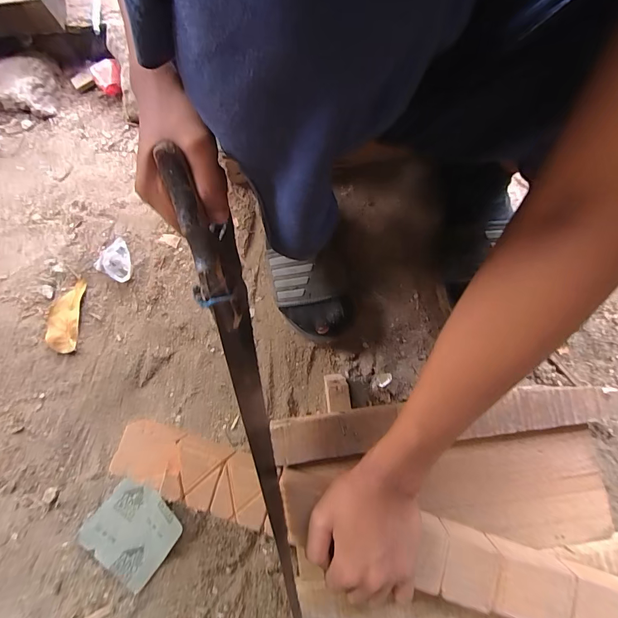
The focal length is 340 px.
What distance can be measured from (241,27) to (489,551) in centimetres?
41.3

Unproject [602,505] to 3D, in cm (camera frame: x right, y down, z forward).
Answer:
(30.5, 20.5, 35.2)

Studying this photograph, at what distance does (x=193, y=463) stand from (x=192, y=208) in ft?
0.786

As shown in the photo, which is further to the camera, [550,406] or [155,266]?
[155,266]

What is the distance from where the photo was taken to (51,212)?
527 millimetres

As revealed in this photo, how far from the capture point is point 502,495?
35.9 centimetres

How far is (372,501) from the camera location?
0.279 meters

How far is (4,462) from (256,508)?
40.8 cm

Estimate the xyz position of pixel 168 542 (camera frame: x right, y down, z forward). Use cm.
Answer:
(-18.6, 30.9, 44.8)

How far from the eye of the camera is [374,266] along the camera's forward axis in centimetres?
50.7

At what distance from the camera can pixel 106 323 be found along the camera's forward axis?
0.500 metres

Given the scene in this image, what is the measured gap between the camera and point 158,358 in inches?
19.43

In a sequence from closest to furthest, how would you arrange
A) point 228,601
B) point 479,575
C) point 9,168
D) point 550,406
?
point 479,575 < point 550,406 < point 228,601 < point 9,168

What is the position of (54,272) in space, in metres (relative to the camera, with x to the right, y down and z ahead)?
(-0.380, -0.055, 0.506)

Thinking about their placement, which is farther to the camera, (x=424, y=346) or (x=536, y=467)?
(x=424, y=346)

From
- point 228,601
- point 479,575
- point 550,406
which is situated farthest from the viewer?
point 228,601

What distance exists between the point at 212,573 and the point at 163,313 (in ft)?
1.181

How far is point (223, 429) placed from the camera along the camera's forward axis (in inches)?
19.00

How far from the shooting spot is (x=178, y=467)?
33.2cm

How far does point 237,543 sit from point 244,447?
4.93 inches

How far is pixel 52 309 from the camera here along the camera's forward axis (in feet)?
1.629

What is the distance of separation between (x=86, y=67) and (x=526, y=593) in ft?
2.980

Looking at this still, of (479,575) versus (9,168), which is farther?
(9,168)
